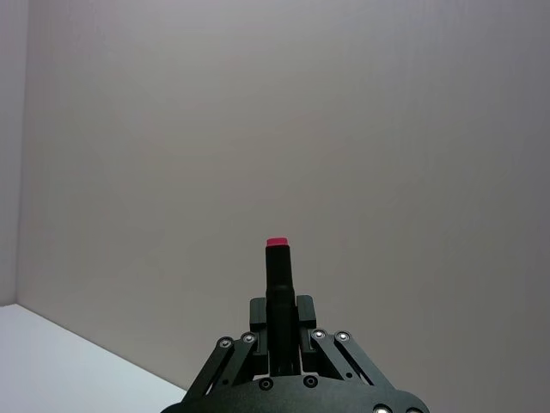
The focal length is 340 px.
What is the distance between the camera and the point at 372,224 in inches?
16.93

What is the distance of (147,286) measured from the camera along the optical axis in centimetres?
58.6

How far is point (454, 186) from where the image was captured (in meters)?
0.392

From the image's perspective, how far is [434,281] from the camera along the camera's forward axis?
39.7cm

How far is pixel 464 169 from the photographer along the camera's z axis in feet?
1.273

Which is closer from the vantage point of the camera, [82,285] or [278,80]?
[278,80]

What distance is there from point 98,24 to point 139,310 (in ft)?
1.701

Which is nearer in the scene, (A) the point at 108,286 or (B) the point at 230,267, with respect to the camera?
(B) the point at 230,267

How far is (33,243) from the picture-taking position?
716 millimetres

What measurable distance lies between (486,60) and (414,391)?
15.57 inches

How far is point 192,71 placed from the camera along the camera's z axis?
20.92 inches

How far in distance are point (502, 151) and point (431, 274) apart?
15.8 centimetres

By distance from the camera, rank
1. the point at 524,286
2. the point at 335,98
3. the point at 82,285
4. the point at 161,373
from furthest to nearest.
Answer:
1. the point at 82,285
2. the point at 161,373
3. the point at 335,98
4. the point at 524,286

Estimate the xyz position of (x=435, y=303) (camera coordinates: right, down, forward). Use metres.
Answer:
(0.187, 0.114, 0.395)

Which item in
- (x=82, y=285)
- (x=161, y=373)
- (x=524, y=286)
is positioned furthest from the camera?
(x=82, y=285)

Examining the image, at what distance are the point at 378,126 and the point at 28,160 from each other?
72.2cm

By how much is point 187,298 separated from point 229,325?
88 millimetres

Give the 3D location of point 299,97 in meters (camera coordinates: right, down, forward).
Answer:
(0.032, -0.151, 0.470)

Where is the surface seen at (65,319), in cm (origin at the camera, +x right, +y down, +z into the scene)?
(-42.2, 22.6, 66.9)

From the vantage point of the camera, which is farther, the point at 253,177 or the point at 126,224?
the point at 126,224

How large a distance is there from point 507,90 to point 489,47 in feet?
0.180

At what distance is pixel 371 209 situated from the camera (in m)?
0.431

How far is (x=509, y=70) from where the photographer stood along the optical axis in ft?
1.221
